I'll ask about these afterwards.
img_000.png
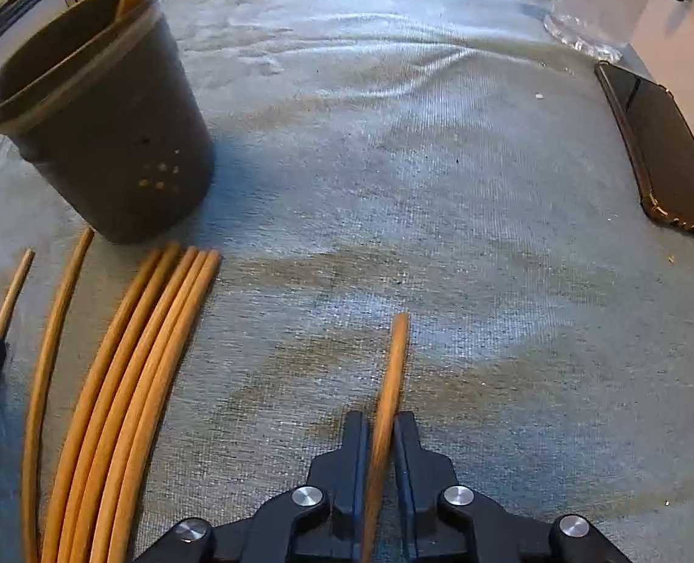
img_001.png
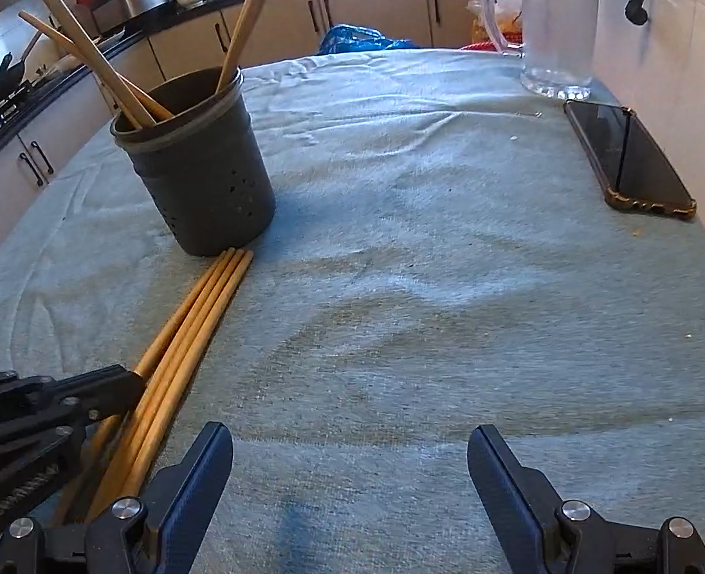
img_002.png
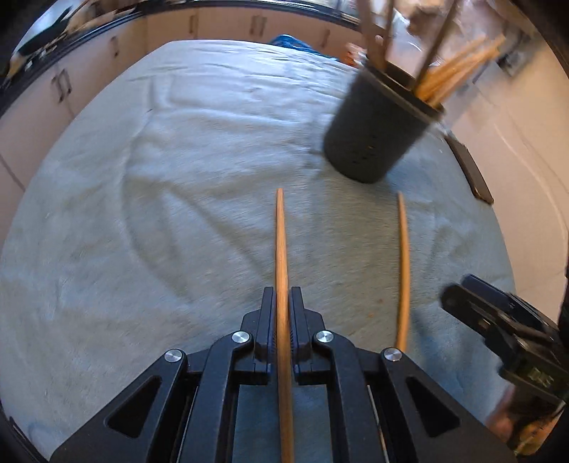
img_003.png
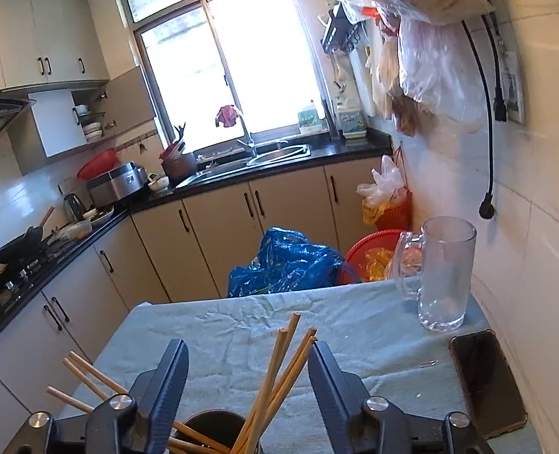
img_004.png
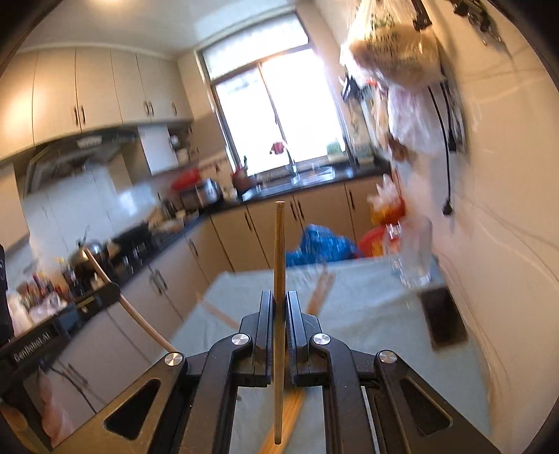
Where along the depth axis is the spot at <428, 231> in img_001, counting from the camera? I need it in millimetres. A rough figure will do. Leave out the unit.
229

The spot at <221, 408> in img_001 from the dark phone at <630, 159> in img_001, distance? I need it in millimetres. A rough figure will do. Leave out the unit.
333

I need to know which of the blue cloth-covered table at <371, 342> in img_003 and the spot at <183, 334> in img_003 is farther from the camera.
spot at <183, 334> in img_003

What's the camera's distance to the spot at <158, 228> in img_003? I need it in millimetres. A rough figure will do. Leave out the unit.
1528

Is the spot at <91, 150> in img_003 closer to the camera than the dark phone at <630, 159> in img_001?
No

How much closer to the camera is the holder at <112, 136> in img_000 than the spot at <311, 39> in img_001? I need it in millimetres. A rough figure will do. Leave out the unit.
1125

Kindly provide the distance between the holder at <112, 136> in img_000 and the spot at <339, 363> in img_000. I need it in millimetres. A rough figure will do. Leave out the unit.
117

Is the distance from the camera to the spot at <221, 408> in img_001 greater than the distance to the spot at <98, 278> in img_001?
No

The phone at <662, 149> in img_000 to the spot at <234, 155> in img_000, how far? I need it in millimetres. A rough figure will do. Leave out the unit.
263

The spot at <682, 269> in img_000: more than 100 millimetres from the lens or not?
Yes

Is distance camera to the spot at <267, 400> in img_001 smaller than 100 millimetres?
No

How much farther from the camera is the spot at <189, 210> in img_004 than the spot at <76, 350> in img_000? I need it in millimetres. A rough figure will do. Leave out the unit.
1577

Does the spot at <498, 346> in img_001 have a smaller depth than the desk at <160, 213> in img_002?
No

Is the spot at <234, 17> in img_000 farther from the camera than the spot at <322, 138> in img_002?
Yes

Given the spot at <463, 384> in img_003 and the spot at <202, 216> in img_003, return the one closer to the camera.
spot at <463, 384> in img_003

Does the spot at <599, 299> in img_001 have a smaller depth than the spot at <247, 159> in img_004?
Yes

